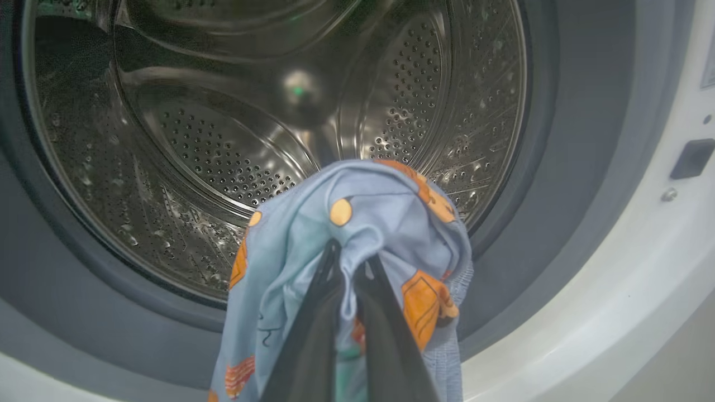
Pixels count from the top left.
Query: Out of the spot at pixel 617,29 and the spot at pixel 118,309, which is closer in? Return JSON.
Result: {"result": "spot at pixel 617,29"}
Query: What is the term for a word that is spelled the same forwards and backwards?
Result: Such a word is called a palindrome.
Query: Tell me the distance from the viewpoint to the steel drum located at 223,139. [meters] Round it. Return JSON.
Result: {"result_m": 0.40}
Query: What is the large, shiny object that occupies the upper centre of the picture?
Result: It is the perforated metal drum of a washing machine.
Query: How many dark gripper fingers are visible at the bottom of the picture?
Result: Two gripper fingers.
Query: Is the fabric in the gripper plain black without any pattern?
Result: No, it is light blue with orange prints.
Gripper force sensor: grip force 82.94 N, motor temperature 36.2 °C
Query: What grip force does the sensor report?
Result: 82.94 N.
